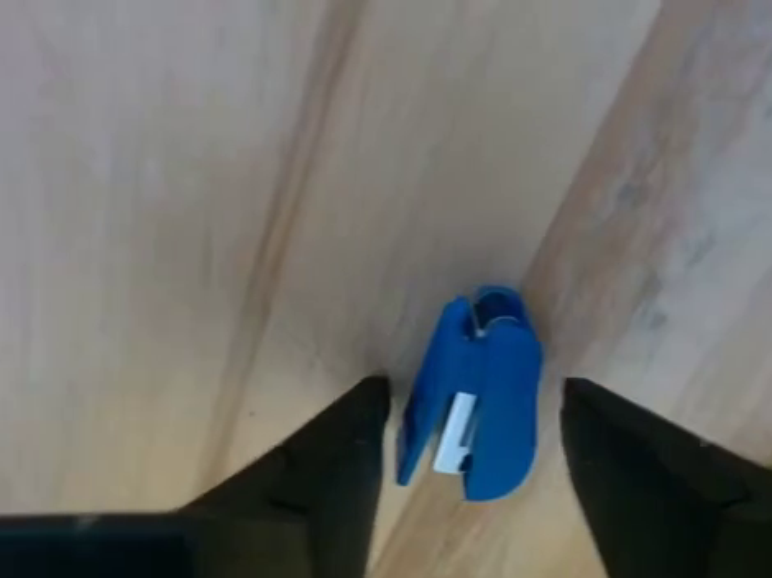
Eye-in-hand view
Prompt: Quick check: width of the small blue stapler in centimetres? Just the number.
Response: 2.3

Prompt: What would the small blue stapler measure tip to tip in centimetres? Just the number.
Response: 3.6

